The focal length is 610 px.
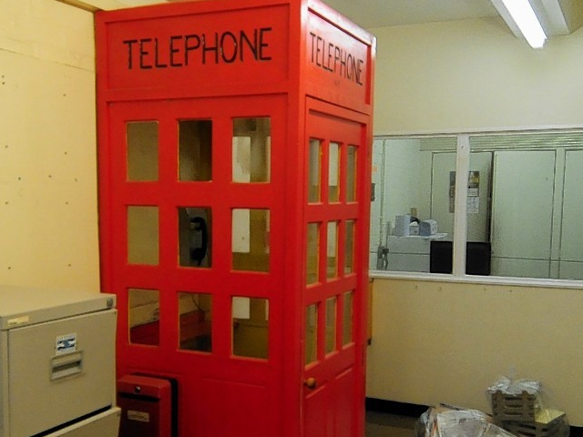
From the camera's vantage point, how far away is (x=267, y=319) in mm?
2472

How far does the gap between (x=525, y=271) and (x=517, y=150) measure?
0.91 meters

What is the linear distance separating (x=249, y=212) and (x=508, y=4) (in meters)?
1.96

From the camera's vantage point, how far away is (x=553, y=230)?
443 cm

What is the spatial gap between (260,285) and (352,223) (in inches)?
27.8

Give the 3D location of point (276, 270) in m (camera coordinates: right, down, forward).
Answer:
(-0.05, 0.21, 2.42)

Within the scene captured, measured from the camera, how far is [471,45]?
14.8 feet

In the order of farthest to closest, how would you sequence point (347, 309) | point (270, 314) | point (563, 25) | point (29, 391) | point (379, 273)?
point (379, 273), point (563, 25), point (347, 309), point (270, 314), point (29, 391)

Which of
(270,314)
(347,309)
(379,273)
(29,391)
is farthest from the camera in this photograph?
(379,273)

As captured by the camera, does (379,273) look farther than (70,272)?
Yes

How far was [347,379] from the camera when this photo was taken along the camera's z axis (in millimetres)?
2906

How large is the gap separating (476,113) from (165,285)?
288 cm

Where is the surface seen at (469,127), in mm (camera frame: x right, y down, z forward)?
(1340, -669, 4531)

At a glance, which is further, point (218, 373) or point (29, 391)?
point (218, 373)

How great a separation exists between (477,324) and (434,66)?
1.98 meters

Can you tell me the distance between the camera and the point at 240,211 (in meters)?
2.57

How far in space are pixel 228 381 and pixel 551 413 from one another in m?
2.60

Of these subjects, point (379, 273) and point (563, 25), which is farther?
point (379, 273)

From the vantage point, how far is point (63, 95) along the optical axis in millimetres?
2674

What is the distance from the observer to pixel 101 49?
278 cm

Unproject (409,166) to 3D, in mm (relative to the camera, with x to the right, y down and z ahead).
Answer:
(962, -414, 4909)

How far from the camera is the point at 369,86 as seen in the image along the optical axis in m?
2.98

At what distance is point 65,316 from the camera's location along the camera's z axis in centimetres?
179
